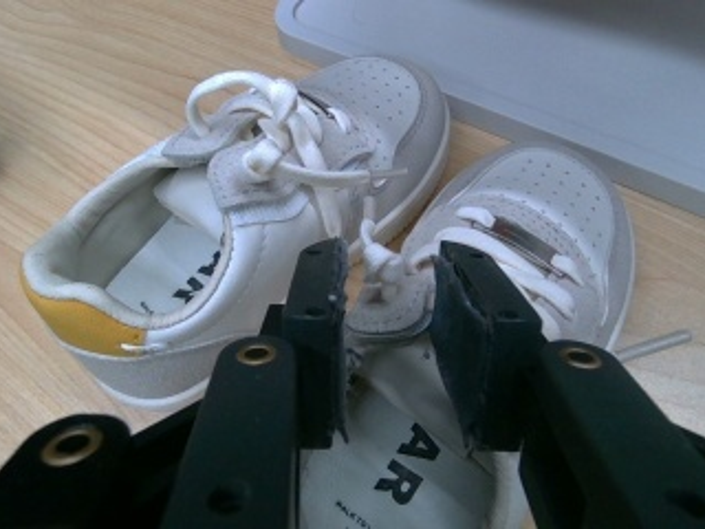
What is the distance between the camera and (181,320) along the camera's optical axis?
0.122 m

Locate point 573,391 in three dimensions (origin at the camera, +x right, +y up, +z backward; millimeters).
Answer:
(30, -17, -64)

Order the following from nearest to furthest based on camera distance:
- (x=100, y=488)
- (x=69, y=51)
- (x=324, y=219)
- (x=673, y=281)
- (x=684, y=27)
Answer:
1. (x=100, y=488)
2. (x=324, y=219)
3. (x=673, y=281)
4. (x=684, y=27)
5. (x=69, y=51)

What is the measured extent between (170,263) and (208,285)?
0.047m

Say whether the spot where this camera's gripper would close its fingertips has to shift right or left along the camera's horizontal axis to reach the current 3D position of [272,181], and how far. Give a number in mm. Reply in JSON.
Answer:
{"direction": "left", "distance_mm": 30}

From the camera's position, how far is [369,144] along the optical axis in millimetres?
154

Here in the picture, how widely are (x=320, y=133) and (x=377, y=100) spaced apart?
40 millimetres

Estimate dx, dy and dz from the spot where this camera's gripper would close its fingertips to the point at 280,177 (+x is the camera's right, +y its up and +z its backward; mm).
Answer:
(-28, 30, -15)

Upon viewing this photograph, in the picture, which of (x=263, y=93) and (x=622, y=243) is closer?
(x=263, y=93)

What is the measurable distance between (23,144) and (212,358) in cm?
18.6

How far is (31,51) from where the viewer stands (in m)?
0.266

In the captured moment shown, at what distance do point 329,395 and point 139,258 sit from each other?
0.114 m

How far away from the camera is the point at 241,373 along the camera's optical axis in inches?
2.64

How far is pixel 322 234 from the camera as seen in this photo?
135 mm

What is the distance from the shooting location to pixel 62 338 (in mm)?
120

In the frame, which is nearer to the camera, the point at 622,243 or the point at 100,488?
the point at 100,488

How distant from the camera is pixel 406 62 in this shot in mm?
184

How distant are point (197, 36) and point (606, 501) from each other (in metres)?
0.277

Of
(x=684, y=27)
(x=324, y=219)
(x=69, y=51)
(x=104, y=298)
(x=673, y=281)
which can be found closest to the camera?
(x=104, y=298)

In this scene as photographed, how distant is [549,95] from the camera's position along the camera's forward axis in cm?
20.1

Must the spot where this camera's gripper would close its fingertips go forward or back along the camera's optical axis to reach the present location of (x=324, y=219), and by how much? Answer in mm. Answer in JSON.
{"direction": "forward", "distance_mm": 22}

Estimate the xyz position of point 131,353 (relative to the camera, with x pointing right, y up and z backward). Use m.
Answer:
(-0.056, -0.022, -0.120)

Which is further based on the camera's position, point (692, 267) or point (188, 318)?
point (692, 267)

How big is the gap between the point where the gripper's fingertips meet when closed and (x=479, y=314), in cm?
3.5

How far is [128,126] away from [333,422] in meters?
0.209

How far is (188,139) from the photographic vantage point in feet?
0.448

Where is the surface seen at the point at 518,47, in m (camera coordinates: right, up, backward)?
(0.075, 0.098, -0.216)
